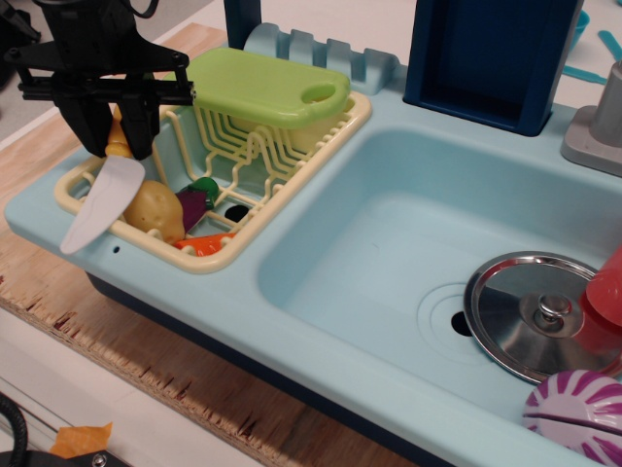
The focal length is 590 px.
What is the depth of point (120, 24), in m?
0.33
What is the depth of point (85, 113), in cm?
34.7
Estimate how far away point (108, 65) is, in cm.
31.7
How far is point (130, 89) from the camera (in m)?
0.33
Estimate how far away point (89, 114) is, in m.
0.35
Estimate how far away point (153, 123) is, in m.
0.37
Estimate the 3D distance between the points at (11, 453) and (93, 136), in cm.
18.4
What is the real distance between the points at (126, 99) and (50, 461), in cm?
18.9
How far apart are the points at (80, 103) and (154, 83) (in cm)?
4.4
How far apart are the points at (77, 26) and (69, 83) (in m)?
0.04
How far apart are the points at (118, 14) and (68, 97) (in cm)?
5.5
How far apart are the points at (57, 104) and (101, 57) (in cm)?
4.6
